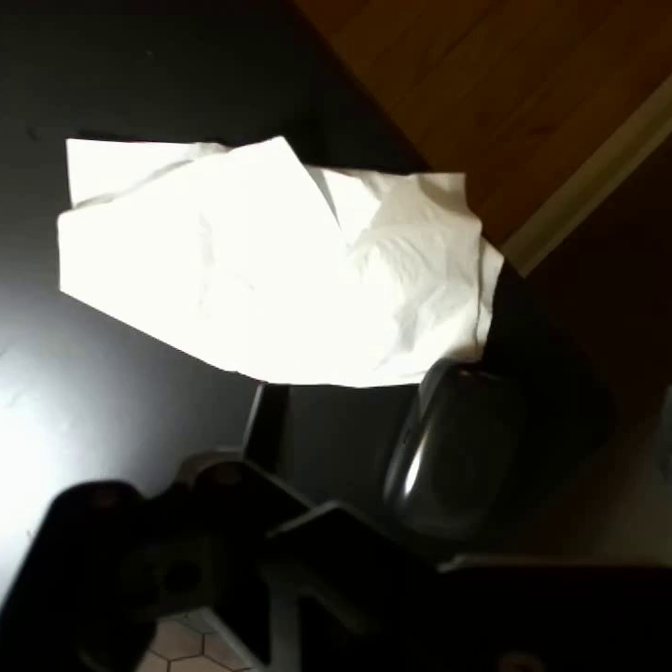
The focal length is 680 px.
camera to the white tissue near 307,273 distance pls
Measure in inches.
Around 12.6 inches
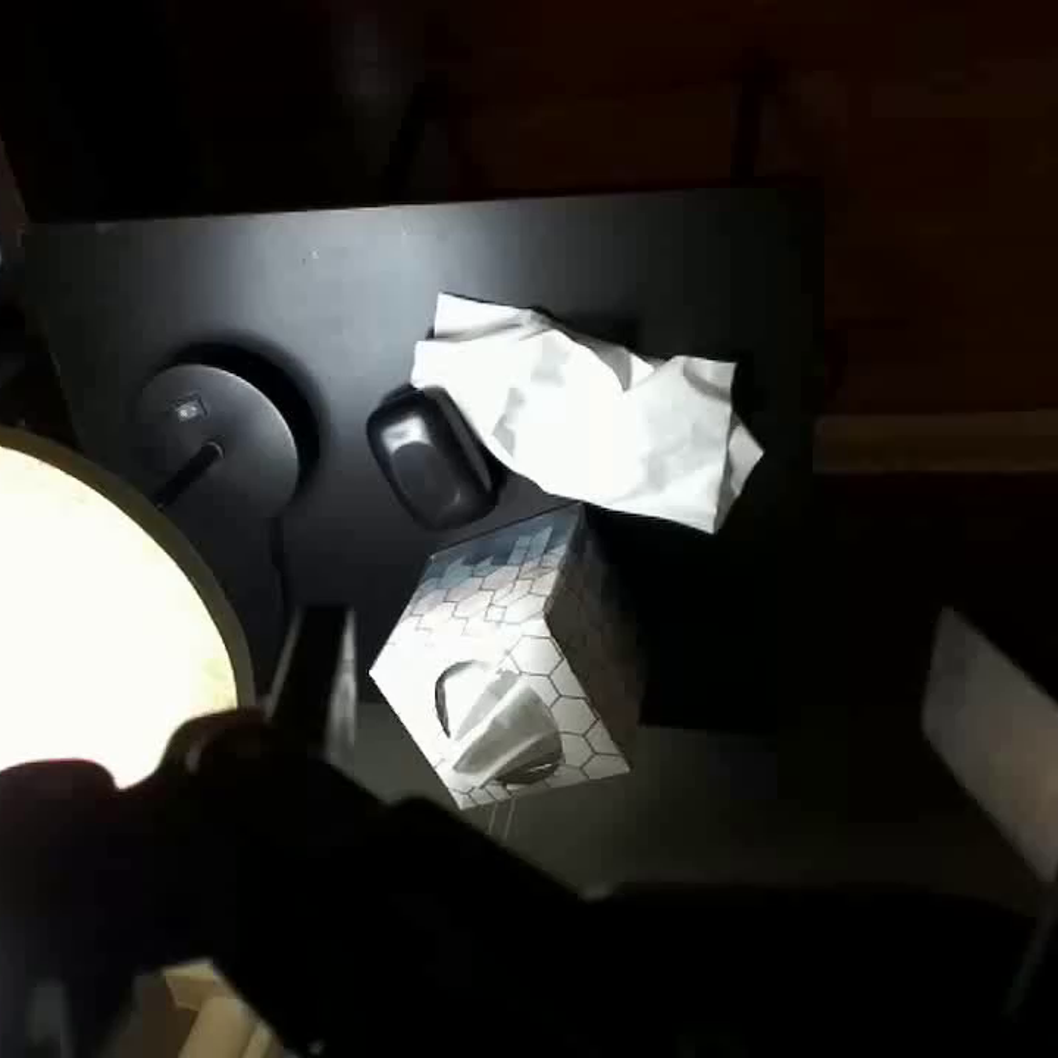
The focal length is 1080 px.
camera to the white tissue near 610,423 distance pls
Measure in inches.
Around 24.4 inches
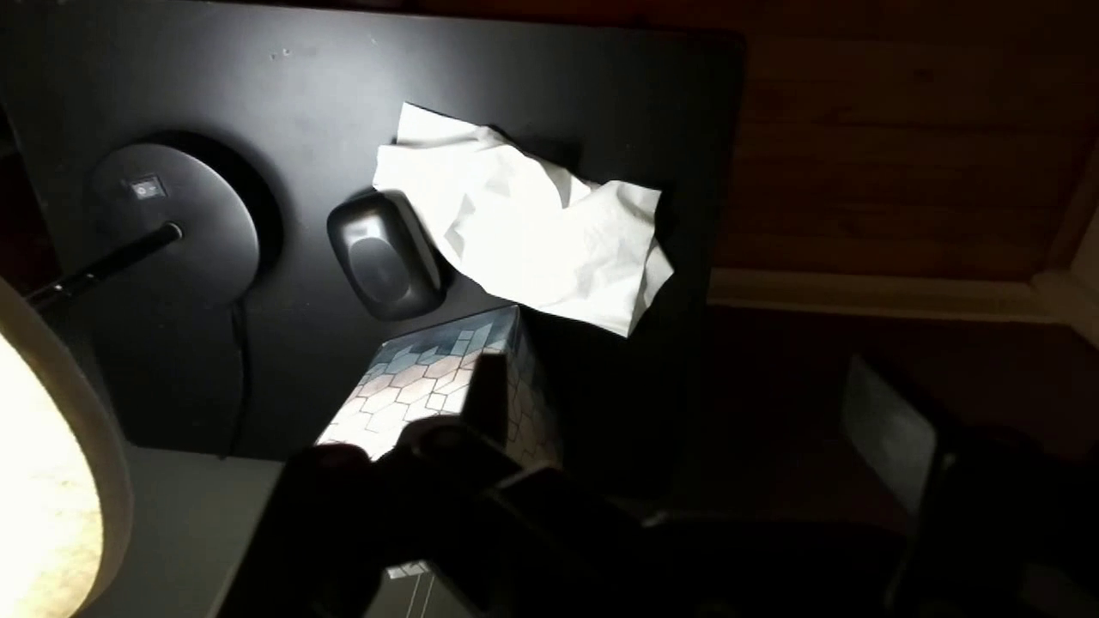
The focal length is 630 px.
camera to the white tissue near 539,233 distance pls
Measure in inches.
Around 16.4 inches
